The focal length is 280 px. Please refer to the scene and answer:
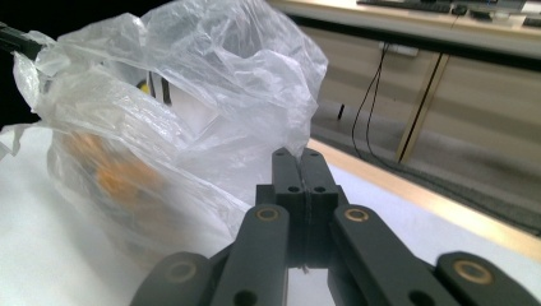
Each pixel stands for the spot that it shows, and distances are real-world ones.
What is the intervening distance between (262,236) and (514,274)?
38.2 cm

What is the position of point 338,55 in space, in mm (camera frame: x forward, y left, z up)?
(1502, -373, 528)

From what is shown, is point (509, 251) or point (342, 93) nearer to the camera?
point (509, 251)

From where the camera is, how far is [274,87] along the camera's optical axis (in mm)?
140

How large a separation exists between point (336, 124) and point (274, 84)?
6.118 ft

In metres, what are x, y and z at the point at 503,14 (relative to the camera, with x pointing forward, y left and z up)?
(1.258, -1.064, 0.630)

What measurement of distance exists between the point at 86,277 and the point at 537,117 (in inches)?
61.96

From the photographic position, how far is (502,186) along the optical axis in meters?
1.474

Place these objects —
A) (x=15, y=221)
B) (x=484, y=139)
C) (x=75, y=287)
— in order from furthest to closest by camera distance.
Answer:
(x=484, y=139)
(x=15, y=221)
(x=75, y=287)

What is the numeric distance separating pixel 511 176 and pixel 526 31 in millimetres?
874

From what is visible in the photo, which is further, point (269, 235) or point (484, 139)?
point (484, 139)

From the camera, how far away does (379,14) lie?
1270 mm

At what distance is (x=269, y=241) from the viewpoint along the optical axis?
0.060m

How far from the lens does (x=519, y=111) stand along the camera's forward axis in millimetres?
1160

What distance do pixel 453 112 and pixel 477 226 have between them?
1131mm

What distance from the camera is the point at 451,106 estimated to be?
1.301 meters

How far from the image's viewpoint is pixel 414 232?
34.7 centimetres

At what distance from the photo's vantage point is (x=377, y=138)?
5.874ft

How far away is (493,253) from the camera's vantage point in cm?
32.5

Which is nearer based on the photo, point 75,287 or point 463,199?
point 75,287

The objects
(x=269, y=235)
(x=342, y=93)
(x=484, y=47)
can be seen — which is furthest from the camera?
(x=342, y=93)

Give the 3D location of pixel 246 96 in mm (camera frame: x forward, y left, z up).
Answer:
(145, 12, 29)

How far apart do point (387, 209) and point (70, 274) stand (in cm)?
38.5
